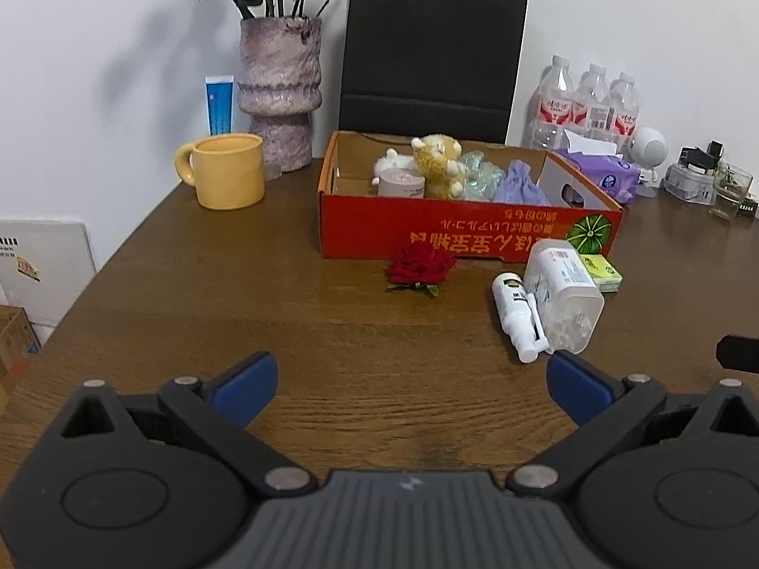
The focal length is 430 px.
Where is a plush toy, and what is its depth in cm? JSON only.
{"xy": [437, 159], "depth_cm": 48.0}
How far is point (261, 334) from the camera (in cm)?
31.4
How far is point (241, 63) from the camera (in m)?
0.548
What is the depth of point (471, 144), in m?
0.606
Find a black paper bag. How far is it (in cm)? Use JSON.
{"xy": [432, 57], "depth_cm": 56.0}
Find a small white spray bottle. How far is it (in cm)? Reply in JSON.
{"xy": [518, 316], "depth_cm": 32.6}
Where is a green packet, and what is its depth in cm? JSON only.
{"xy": [602, 268], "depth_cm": 42.3}
